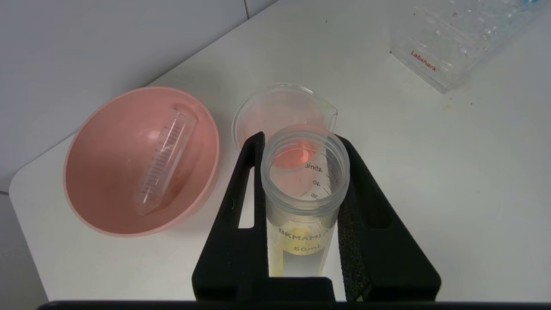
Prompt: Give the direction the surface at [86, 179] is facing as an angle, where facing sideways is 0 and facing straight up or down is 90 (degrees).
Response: 16

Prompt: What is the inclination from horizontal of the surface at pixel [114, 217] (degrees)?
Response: 74

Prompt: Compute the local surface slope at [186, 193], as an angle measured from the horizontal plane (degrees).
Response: 28

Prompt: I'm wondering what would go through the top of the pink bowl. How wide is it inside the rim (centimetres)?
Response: 14.2

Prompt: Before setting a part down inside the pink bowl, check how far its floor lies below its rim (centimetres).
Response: 7.0

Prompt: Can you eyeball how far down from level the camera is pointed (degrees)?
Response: 69

